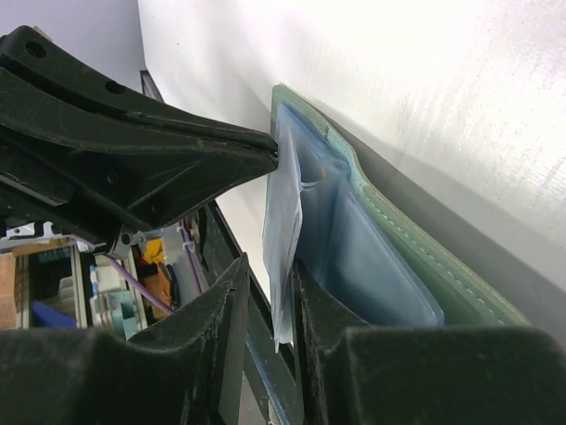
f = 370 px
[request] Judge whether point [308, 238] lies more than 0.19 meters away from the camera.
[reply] no
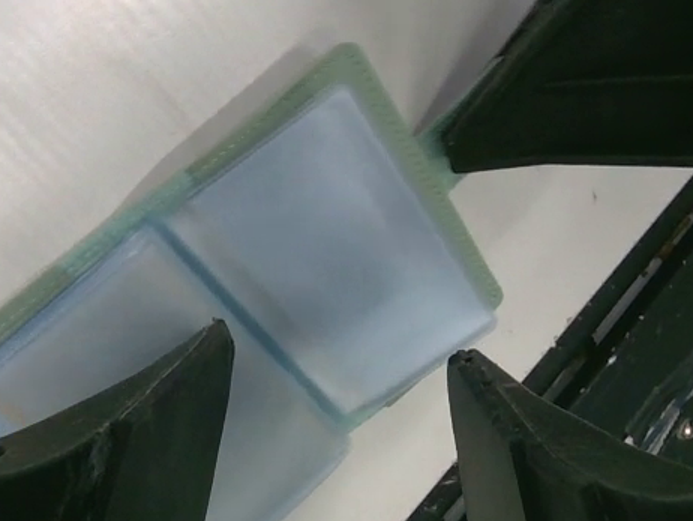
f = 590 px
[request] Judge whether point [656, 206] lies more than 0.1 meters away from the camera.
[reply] yes
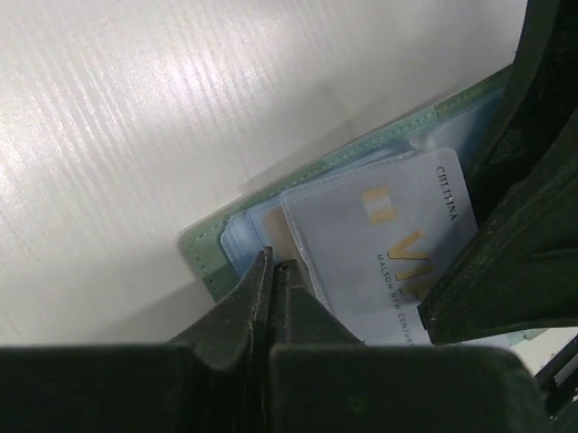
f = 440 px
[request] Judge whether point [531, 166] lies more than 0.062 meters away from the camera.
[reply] yes
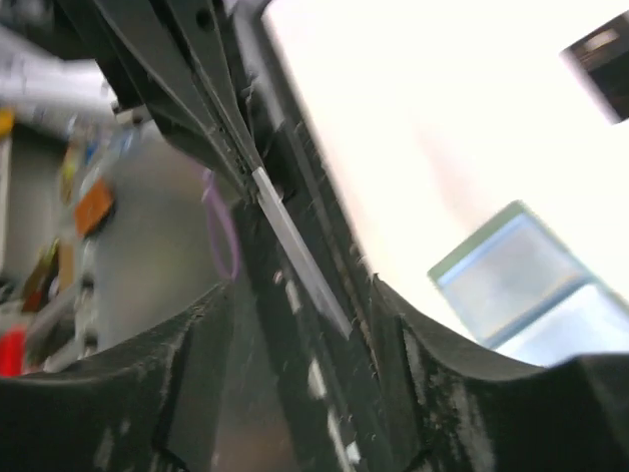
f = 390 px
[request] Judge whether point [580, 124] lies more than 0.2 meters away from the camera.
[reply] yes
